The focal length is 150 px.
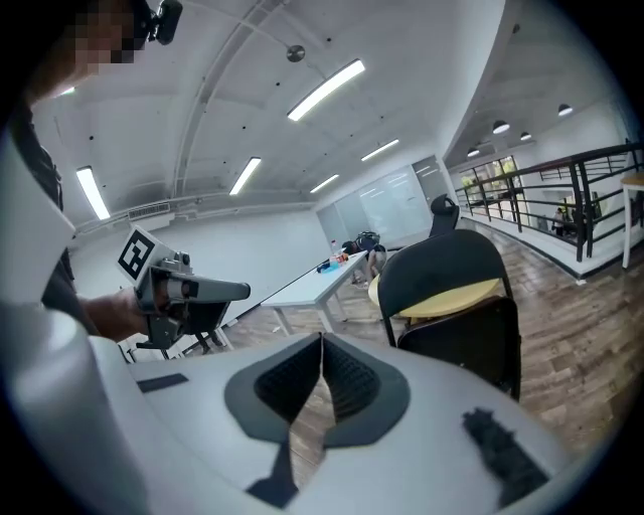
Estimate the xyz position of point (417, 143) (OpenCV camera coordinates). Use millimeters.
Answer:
(2956, -3710, 3682)

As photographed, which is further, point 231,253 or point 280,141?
point 231,253

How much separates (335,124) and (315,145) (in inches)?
33.95

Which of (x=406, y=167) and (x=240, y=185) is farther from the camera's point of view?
(x=406, y=167)

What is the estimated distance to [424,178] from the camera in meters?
4.01

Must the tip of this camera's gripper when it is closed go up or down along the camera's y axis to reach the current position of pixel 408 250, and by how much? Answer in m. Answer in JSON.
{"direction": "up", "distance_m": 0.079}

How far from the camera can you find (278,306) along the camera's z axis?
3.341ft

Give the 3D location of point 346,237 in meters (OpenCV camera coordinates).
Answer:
(0.897, -0.862, 6.100)

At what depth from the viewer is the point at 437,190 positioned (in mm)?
3928

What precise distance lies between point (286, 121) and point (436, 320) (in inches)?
156.40

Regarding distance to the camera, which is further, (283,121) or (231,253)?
(231,253)

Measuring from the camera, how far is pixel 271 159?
357.9cm

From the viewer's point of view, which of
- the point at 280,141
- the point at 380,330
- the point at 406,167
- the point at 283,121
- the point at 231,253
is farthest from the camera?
the point at 406,167

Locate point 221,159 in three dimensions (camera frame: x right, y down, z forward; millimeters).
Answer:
(-2334, -2260, 2662)

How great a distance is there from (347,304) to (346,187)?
4843mm

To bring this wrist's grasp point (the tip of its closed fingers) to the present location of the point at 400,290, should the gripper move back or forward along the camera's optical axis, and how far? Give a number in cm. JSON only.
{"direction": "forward", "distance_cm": 35.1}

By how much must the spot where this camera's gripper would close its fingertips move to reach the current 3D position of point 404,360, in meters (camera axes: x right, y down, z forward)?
(0.050, 0.002, -0.039)

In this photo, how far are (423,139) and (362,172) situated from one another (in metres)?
2.35

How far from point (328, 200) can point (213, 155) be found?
14.642 feet

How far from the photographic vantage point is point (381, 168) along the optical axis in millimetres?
4618

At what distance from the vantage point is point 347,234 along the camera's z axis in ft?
19.99

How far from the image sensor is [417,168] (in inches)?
158.29

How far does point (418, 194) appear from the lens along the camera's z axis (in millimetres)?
4308

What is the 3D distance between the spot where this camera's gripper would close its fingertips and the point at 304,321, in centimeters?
230.8

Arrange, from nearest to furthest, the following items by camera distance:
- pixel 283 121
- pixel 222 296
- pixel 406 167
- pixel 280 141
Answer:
pixel 222 296 < pixel 283 121 < pixel 280 141 < pixel 406 167

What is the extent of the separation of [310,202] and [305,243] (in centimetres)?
177.3

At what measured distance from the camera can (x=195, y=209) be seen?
2.80m
